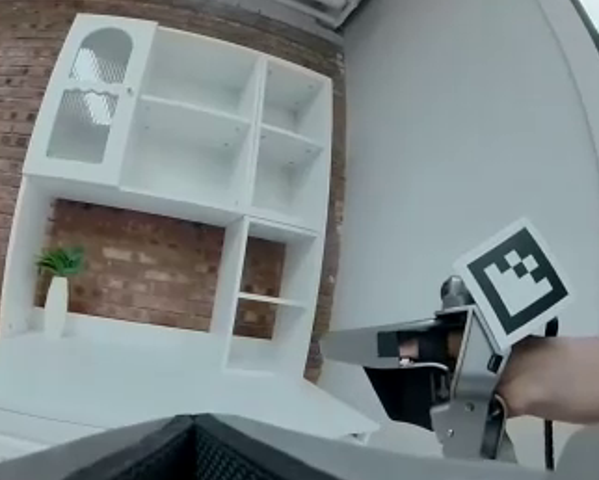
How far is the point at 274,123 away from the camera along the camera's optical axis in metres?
1.292

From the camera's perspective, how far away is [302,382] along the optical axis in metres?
0.886

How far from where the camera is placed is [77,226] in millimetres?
849

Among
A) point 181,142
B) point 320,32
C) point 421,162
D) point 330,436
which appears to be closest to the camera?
point 330,436

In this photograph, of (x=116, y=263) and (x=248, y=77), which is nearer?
(x=116, y=263)

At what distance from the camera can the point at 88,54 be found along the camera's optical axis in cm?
68.7

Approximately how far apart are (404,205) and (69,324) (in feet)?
4.575

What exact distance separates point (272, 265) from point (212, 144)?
0.575 meters

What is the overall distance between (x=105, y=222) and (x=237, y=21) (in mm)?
1325

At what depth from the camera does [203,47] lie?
0.953 meters

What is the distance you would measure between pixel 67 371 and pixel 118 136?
687 mm

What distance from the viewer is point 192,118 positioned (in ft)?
2.972

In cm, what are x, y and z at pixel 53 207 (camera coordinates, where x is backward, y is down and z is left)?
(-80.2, -16.2, 91.7)

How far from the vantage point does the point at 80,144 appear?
0.648 m

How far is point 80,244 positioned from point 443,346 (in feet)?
3.708

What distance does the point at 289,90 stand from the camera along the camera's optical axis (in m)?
1.217

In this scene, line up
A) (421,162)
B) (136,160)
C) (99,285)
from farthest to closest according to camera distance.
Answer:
(421,162)
(136,160)
(99,285)

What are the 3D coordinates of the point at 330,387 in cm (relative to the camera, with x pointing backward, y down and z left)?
(-128.2, 68.8, -18.1)

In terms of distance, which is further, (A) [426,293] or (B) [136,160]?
(A) [426,293]

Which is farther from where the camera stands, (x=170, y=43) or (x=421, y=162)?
(x=421, y=162)

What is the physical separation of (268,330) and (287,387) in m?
0.439

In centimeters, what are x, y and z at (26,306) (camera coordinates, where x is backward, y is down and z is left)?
(-62.2, 20.6, 89.1)

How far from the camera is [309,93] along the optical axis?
124.3cm
